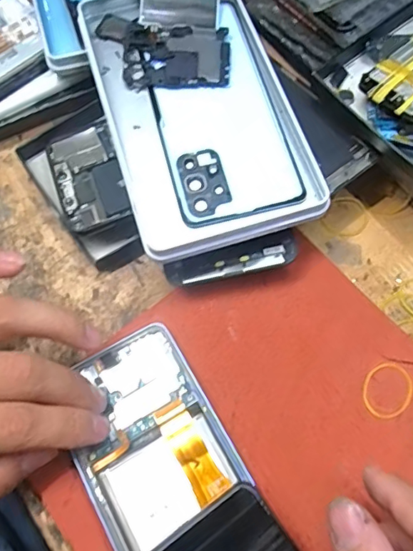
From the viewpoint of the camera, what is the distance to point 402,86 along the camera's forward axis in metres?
0.265

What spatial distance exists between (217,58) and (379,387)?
0.695ft

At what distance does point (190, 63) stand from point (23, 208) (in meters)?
0.138

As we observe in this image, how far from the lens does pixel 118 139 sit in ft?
0.954

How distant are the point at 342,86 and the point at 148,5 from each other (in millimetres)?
132

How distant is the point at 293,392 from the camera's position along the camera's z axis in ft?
0.902

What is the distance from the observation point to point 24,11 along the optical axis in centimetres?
33.7

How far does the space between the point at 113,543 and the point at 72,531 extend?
0.88 inches

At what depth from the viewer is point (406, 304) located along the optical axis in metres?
0.294

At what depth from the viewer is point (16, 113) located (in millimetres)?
333

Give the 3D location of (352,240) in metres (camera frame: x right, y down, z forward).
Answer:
(0.089, -0.022, 0.309)

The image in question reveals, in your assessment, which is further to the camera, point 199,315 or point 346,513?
point 199,315

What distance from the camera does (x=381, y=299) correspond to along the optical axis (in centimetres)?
29.6

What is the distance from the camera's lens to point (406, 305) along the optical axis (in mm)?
294

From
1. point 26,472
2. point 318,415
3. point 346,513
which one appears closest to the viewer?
point 346,513

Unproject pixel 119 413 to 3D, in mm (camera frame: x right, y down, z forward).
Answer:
(-45, 72, 264)

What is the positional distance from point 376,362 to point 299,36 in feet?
0.689

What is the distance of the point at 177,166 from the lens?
0.282 m

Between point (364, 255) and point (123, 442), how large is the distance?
175 millimetres

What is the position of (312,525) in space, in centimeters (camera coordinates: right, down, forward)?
(5.2, 12.3, 25.2)

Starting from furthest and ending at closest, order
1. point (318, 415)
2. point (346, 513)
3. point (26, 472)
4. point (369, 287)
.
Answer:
point (369, 287) > point (318, 415) > point (26, 472) > point (346, 513)

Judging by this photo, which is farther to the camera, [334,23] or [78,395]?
[334,23]

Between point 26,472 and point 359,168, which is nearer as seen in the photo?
point 26,472
